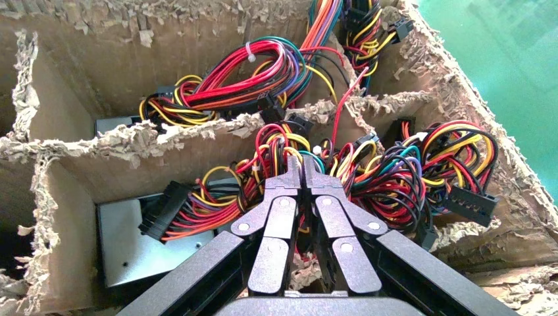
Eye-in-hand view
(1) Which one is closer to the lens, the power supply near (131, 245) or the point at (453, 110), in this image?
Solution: power supply near (131, 245)
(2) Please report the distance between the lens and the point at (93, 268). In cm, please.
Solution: 16.9
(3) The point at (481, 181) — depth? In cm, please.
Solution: 16.0
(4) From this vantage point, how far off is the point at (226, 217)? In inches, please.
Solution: 7.7
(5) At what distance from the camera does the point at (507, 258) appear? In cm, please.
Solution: 20.1
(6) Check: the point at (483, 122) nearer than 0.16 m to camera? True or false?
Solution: False.
